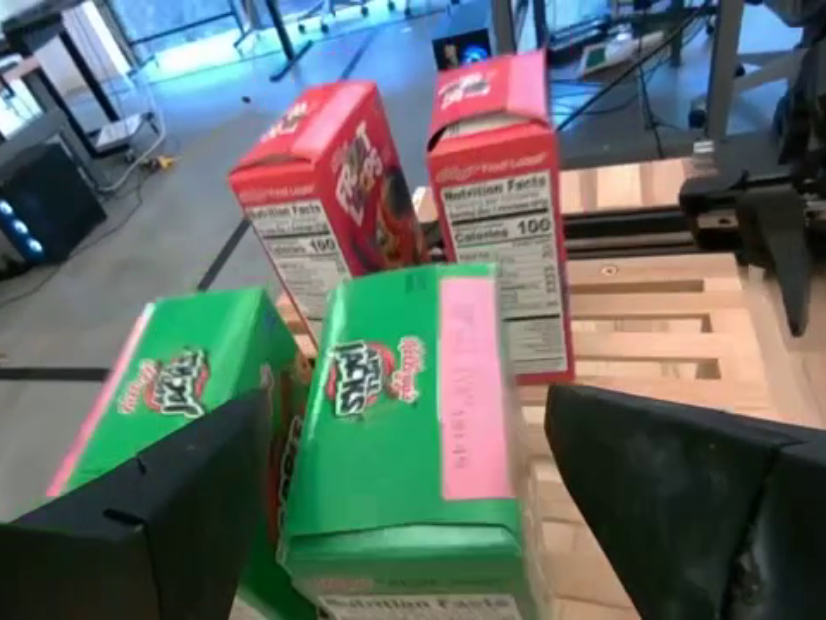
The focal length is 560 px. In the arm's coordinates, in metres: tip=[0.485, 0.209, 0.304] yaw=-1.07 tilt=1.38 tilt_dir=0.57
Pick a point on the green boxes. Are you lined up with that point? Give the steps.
Green boxes: pixel (401, 433)
Where the gripper would land if lowered vertically: (406, 413)
Error right in the image ≈ 0.000 m
Error up in the image ≈ -0.011 m
Image right, in the arm's axes = (cos(yaw), sin(yaw)) = (cos(-1.07), sin(-1.07)) = (0.480, -0.877)
Image up, in the arm's axes = (-sin(yaw), cos(yaw)) = (0.877, 0.480)
Move = error right * image right + error up * image up = 0.000 * (0.480, -0.877) + (-0.011) * (0.877, 0.480) = (-0.010, -0.005) m
Target = tip + move = (0.485, 0.209) + (-0.010, -0.005) = (0.475, 0.204) m
Distance to move = sqrt((-0.010)^2 + (-0.005)^2) = 0.011 m
Lined up (within 0.02 m)? 0.011 < 0.02, so yes
